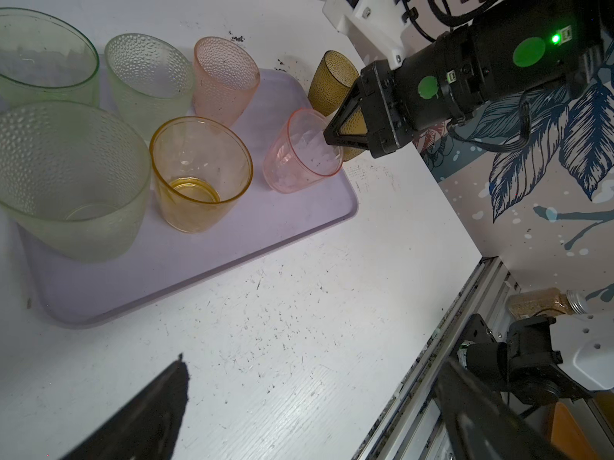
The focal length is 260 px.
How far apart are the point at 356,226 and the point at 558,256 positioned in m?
0.467

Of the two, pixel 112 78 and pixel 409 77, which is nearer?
pixel 409 77

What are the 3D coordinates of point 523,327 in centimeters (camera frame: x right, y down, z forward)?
(30.0, 12.6, 35.3)

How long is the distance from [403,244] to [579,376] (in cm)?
25.7

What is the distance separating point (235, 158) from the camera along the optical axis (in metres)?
0.262

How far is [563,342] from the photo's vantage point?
0.303m

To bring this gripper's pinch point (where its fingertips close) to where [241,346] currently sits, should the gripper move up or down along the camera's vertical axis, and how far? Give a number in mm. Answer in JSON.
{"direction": "down", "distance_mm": 65}

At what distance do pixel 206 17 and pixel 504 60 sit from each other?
0.449m

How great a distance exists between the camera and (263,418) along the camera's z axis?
0.863 feet

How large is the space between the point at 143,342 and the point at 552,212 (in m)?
0.714

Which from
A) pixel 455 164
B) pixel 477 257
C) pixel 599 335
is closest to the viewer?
pixel 599 335

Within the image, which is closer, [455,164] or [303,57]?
[303,57]

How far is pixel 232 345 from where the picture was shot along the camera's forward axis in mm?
272

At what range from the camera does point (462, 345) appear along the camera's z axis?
426mm

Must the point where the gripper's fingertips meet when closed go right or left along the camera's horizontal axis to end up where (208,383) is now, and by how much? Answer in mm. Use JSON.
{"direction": "left", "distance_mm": 94}

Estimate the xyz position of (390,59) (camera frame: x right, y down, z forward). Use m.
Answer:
(0.071, -0.135, 0.214)

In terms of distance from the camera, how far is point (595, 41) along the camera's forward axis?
0.147m

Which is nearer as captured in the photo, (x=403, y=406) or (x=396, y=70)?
(x=396, y=70)

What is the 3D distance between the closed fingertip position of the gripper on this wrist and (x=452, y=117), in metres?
0.205

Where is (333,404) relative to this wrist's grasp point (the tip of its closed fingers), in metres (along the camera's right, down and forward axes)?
(0.029, 0.139, 0.207)

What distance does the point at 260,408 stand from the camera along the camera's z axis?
0.868 ft

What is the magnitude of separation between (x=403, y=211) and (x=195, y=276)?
387mm

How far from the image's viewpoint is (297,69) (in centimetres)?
48.9

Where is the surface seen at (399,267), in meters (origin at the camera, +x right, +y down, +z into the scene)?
(0.158, 0.059, 0.437)

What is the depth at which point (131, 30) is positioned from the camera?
0.343 m

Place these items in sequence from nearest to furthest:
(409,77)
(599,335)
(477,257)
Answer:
(409,77)
(599,335)
(477,257)

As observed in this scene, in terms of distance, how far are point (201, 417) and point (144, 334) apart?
8.6 cm
